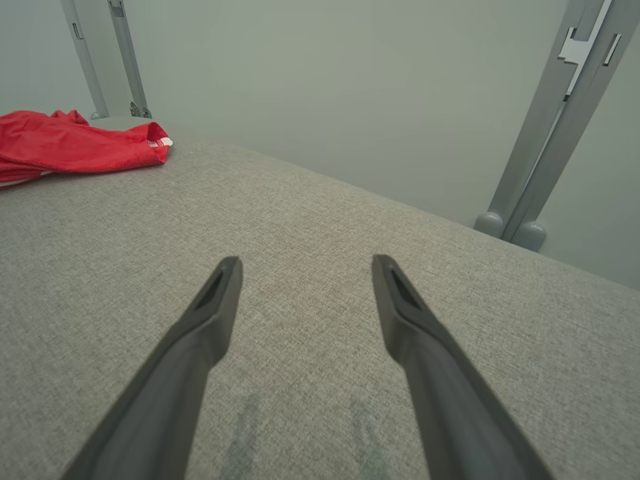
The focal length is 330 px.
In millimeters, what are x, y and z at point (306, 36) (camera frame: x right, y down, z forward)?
(-23, -348, 555)

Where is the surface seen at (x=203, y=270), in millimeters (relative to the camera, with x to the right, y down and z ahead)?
(-77, 20, 212)

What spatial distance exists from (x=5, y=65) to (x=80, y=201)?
673mm

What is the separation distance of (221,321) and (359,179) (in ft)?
1.934

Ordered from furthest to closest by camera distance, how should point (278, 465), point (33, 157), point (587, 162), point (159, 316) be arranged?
1. point (587, 162)
2. point (33, 157)
3. point (159, 316)
4. point (278, 465)

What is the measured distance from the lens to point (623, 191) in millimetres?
446

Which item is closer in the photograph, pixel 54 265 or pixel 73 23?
pixel 54 265

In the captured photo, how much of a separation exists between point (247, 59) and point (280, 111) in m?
0.119

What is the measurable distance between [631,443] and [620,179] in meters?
0.422

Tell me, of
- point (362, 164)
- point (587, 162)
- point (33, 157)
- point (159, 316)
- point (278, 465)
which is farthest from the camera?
point (362, 164)

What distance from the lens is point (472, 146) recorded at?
0.513m

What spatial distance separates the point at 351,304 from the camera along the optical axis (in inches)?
7.85

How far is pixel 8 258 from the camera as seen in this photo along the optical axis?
0.215 m

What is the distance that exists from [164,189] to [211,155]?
3.70 inches

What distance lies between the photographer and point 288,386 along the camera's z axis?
155 millimetres

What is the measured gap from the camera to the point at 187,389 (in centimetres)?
6.7

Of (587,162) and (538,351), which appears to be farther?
(587,162)

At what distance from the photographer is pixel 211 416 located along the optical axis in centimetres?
14.2

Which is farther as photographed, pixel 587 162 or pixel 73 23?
pixel 73 23

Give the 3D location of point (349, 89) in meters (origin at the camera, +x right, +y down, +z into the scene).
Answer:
(0.049, -0.259, 0.565)

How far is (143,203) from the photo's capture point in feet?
0.914

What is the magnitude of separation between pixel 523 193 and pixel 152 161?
1.695 feet

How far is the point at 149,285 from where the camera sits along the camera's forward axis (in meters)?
0.199
